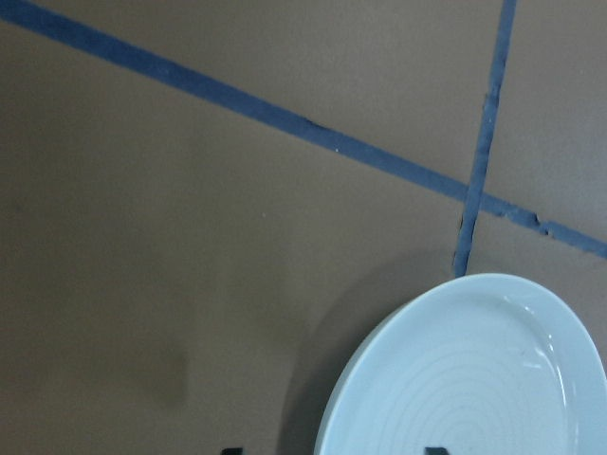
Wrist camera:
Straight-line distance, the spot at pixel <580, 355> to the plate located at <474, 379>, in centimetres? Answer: 7.4 cm
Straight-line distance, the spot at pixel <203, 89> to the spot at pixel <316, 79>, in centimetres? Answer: 5.6 cm
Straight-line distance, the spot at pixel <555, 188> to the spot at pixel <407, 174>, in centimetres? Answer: 11.3 cm
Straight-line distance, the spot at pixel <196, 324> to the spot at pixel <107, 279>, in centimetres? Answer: 4.1 cm
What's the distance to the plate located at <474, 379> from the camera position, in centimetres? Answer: Close to 24.4 cm.
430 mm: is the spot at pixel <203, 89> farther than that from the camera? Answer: no
